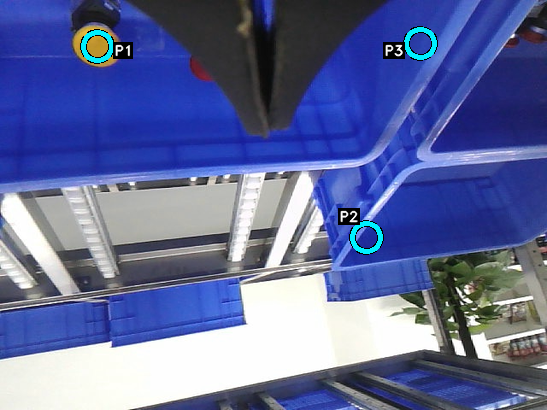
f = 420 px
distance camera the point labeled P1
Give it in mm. It's about 364 mm away.
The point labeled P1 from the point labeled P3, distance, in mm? I'd say 272 mm.
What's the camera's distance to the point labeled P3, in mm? Its depth is about 347 mm.
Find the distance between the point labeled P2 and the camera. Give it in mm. Close to 792 mm.
